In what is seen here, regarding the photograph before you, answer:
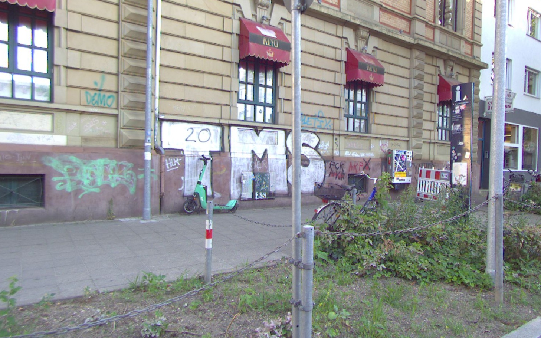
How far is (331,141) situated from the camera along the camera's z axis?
10.3 meters

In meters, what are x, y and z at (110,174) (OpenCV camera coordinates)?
(-2.98, 0.09, 6.94)

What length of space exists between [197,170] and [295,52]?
19.1ft

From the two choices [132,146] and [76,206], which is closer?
[76,206]

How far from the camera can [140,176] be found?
7.25 m

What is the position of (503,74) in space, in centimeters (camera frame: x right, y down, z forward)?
(259, -101, 394)

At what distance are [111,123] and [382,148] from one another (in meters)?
8.04

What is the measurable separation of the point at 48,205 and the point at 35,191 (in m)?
0.31

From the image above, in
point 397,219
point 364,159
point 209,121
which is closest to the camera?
point 397,219

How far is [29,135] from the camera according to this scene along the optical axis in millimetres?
6383

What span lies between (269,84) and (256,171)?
2.17 meters

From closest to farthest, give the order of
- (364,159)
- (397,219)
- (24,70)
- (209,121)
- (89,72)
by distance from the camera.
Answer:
(397,219) → (24,70) → (89,72) → (209,121) → (364,159)

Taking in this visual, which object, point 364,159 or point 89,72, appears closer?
point 89,72

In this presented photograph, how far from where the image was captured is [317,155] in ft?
32.7

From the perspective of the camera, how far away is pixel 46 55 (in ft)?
21.4

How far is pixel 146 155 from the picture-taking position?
6.99 meters

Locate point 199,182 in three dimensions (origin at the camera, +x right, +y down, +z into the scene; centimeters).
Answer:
(-146, 27, 770)

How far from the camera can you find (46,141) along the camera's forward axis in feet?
21.1

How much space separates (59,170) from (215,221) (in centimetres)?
281

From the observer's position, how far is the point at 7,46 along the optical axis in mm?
6264

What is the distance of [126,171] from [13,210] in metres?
1.82

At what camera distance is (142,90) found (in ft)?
23.0

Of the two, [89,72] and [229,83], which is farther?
[229,83]
